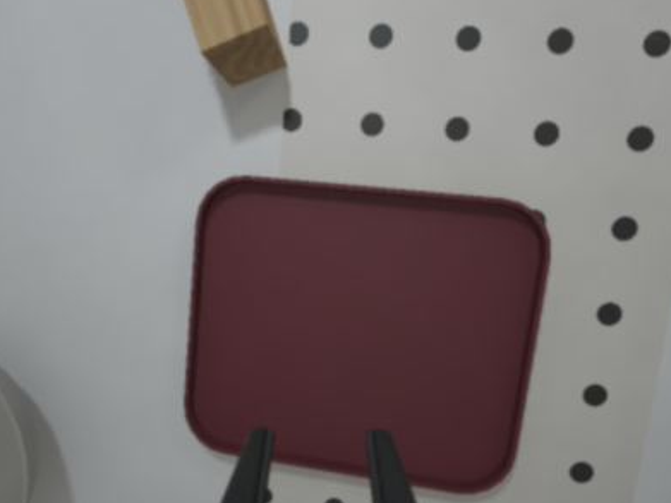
Estimate how far from the lens the tray @ 364,325 is. Report lengths in centimeters. Answer in JSON.
Answer:
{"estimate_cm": 27.3}
How far off is point 181,400 from whoever took this picture? Report lengths in centimeters. Answer in JSON.
Answer:
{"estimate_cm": 28.9}
Is the separation between point 469,397 and the camera under 62 centimetres? Answer in JSON.
Answer:
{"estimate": true}
How far from the camera would you say point 117,481 is? Report lengths in centimeters. Answer in JSON.
Answer:
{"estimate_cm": 29.4}
